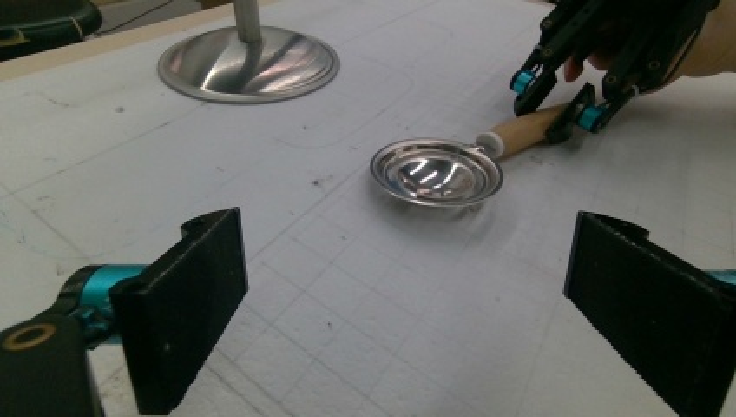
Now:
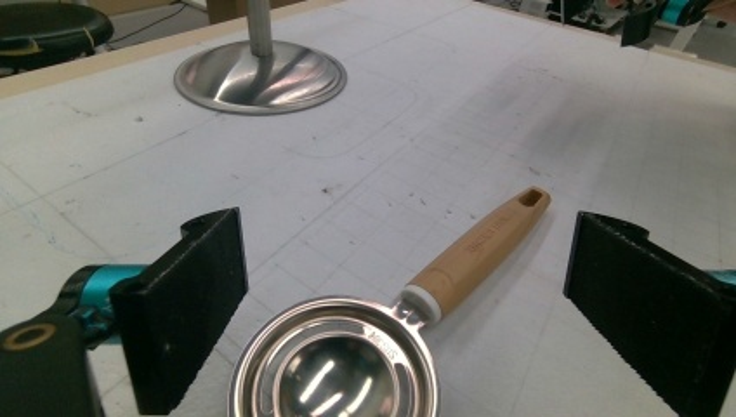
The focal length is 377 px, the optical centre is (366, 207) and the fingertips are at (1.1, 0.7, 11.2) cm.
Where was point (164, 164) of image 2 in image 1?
[145, 156]
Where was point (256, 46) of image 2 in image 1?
[243, 31]
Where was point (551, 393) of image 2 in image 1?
[556, 398]
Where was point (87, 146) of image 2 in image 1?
[64, 139]
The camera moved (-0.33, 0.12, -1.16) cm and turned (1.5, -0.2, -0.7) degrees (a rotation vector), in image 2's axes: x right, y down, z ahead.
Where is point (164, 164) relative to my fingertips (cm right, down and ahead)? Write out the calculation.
In image 1: (145, 156)
Lens distortion: small
With the camera's turn undone = (145, 156) rotated by (-1.5, 0.2, 0.7) degrees = (148, 163)
Shift in x = 148 − 164 = -16 px
Pixels from centre = 148 − 366 = -218 px
Depth = (focal length × move right − pixels from centre × move ahead) / shift = (377 × (-0.33) − (-218) × (-1.16)) / (-16) = (-124.41 − 252.88) / (-16) = -377.29 / (-16) = 23.6 cm
Right of the camera ≈ -12.8 cm
Down from the camera ≈ -2.7 cm
Offset = (right, down, depth) − fingertips = (-12.8, -2.7, 23.6) − (1.1, 0.7, 11.2) = (-13.9, -3.4, 12.4) cm
Would the fingertips close on that exact spot? no
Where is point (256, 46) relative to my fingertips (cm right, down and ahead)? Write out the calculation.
In image 1: (243, 31)
Lens distortion: small
With the camera's turn undone = (243, 31) rotated by (-1.5, 0.2, 0.7) degrees = (248, 42)
Shift in x = 248 − 256 = -8 px, too small to triangulate
Depth ≈ 31.4 cm
Right of the camera = (x − centre x) × depth / focal length = (256 − 366) × 31.4 / 377 = -9.2 cm
Down from the camera = (y − centre y) × depth / focal length = (46 − 207) × 31.4 / 377 = -13.4 cm
Offset = (right, down, depth) − fingertips = (-9.2, -13.4, 31.4) − (1.1, 0.7, 11.2) = (-10.3, -14.1, 20.2) cm
Would the fingertips close on that exact spot? no
